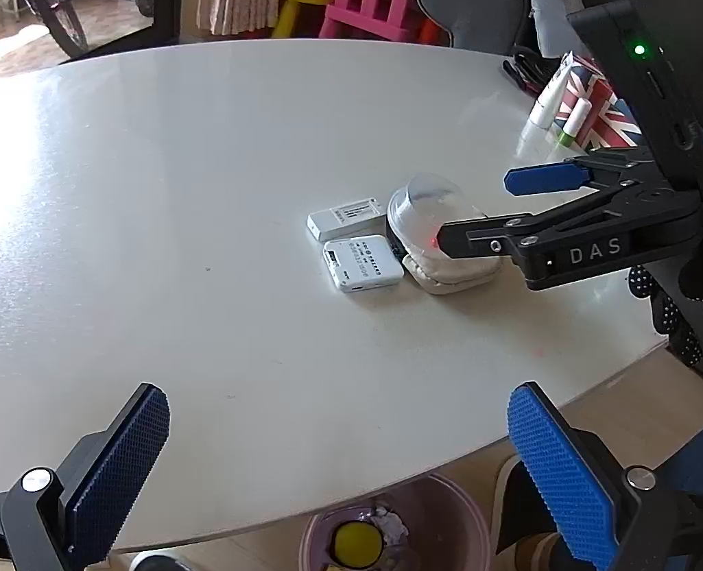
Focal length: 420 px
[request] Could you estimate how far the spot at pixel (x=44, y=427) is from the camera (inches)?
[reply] 6.9
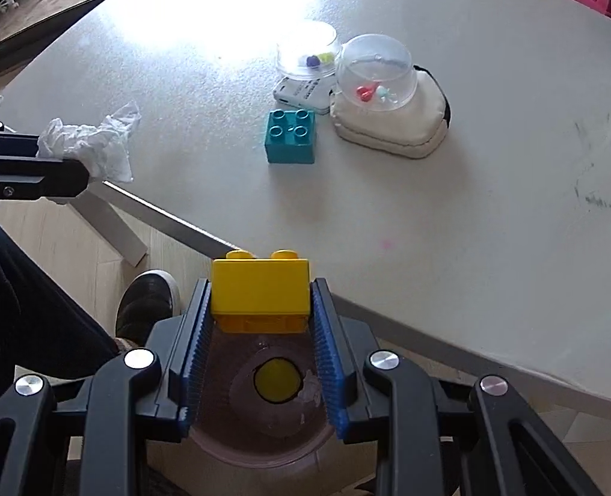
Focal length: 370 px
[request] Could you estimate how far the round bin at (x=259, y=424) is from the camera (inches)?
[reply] 21.9
